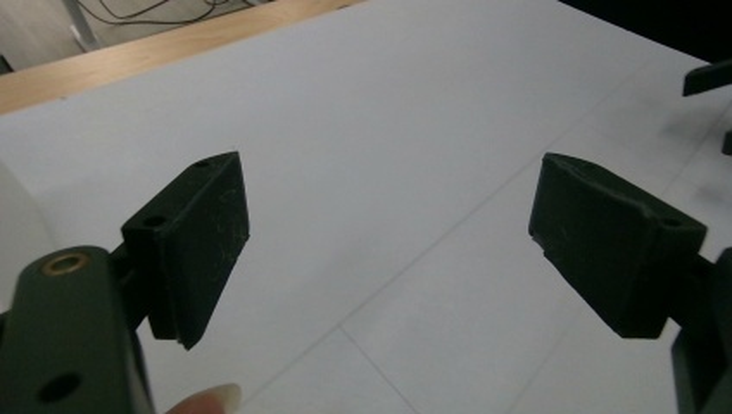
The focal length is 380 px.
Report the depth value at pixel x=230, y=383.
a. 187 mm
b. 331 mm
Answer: a
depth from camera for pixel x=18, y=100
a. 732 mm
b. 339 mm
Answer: b
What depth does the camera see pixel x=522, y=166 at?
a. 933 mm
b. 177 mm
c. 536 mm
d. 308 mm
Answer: d
